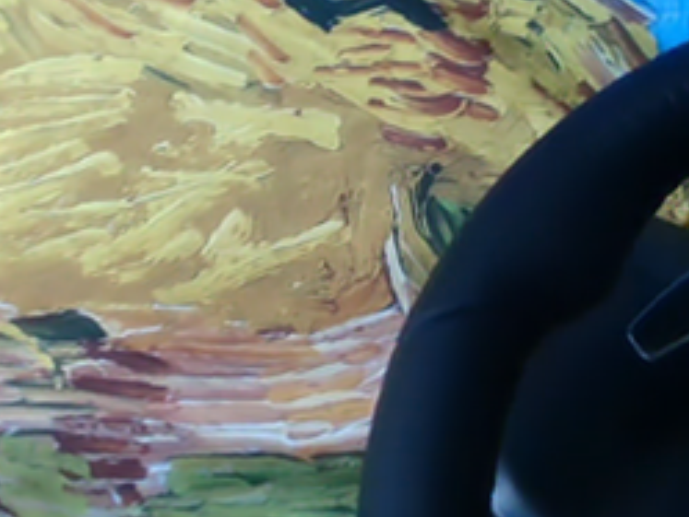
What depth does the camera see the spot at (23, 200) at? Round it.
Answer:
58 cm
Of the spot at (336, 131) and the spot at (12, 239), which one is farther from the camera?
Answer:
the spot at (12, 239)
Say the depth of the spot at (377, 145). Round it.
Answer:
48 cm
I want to know how far the spot at (336, 131) is from the spot at (23, 200). Round it.
Answer:
17 cm
how about the spot at (352, 225), is it farther than 80 cm from the camera
Reply YES or NO.
Answer:
NO
Is the separation between the spot at (76, 432) and the camera under 34 cm? Reply YES or NO.
Answer:
NO
is the spot at (150, 377) closer than 100 cm to the camera
Reply YES or NO.
Answer:
YES
Could you work out the distance between the spot at (150, 377) and the spot at (76, 432)? Round it.
Answer:
6 cm
